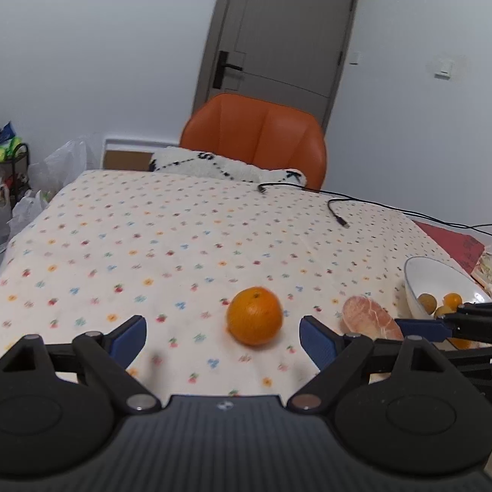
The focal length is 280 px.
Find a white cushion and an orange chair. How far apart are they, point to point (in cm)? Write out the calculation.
White cushion: at (227, 167), depth ≈ 81.7 cm
Orange chair: at (257, 136), depth ≈ 89.6 cm
Offset in the image plane ≈ 17.3 cm
Depth offset = 89.6 - 81.7 = 7.9 cm
Total distance = √(offset in the image plane² + depth offset²) = √(17.3² + 7.9²) = 19.0 cm
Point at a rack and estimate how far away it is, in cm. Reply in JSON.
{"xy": [17, 152], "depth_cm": 123.4}
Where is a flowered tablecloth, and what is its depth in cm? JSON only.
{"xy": [151, 246], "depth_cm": 28.1}
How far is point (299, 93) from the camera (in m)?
1.527
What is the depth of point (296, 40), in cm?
131.8
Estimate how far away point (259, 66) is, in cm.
139.3
